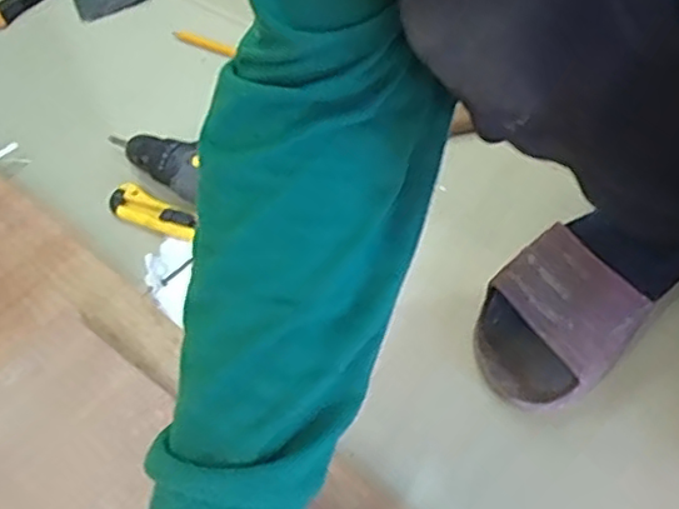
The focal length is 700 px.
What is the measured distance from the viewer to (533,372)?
49.3 cm

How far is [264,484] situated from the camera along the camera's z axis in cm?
31.5

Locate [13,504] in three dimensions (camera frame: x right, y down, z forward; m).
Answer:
(-0.206, 0.157, 0.466)

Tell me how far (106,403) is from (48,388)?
0.050 metres

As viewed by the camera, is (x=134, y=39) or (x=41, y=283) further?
(x=134, y=39)

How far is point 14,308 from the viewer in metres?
0.582

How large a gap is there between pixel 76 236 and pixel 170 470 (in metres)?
0.370

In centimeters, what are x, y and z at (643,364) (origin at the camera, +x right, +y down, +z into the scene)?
(21.5, 7.7, 49.8)

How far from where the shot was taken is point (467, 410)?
0.500 meters

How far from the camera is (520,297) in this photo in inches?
19.81

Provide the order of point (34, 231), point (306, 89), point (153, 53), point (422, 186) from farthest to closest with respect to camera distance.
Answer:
point (153, 53) → point (34, 231) → point (422, 186) → point (306, 89)

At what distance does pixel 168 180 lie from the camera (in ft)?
2.093

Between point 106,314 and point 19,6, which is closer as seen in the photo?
point 106,314

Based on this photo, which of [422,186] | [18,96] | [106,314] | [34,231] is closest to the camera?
[422,186]

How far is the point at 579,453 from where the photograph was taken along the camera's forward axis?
47.1 cm

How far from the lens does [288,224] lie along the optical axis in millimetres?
312

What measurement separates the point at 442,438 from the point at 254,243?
246mm

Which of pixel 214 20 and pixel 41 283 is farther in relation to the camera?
pixel 214 20

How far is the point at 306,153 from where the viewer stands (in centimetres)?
30.5

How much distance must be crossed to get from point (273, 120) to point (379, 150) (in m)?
0.054

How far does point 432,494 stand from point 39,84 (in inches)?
27.81

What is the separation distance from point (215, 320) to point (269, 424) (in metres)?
0.052

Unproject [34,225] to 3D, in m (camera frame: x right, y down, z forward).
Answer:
(-0.274, -0.027, 0.638)
